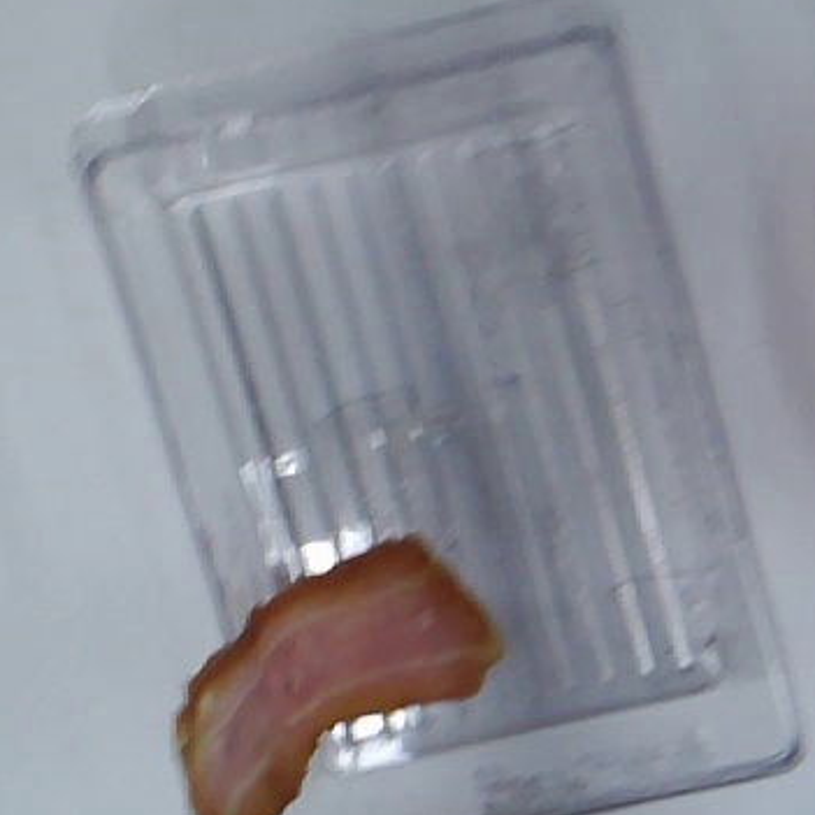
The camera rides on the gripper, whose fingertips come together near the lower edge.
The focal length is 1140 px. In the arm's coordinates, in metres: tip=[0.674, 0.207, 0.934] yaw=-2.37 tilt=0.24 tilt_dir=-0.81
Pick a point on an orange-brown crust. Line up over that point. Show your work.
Orange-brown crust: at (398, 563)
Spot straight below the gripper: (421, 500)
Offset right in the image ≈ -0.006 m
Offset up in the image ≈ -0.018 m
Image right, in the arm's axes = (cos(yaw), sin(yaw)) = (cos(-2.37), sin(-2.37)) = (-0.717, -0.697)
Image up, in the arm's axes = (-sin(yaw), cos(yaw)) = (0.697, -0.717)
Move = offset right * image right + offset up * image up = -0.006 * (-0.717, -0.697) + (-0.018) * (0.697, -0.717) = (-0.008, 0.017) m
Goal = tip + move = (0.674, 0.207) + (-0.008, 0.017) = (0.666, 0.224) m
Length of the move = sqrt((-0.008)^2 + 0.017^2) = 0.019 m
Lined up already (within 0.02 m)? 0.019 < 0.02, so yes
